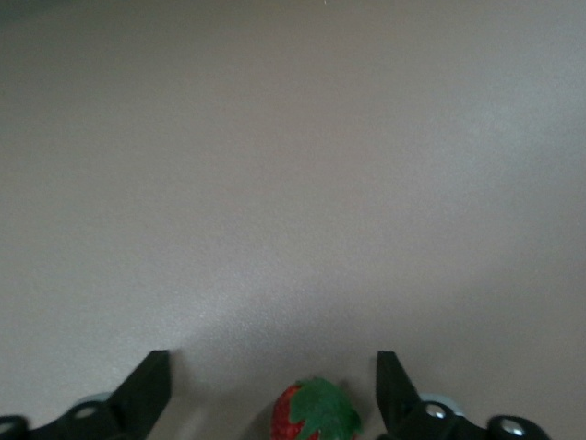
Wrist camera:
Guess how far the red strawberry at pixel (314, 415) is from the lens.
132 mm
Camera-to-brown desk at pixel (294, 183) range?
183 mm
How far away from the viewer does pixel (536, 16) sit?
239 mm
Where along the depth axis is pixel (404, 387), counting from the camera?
118 mm
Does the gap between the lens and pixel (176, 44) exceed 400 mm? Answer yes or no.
No
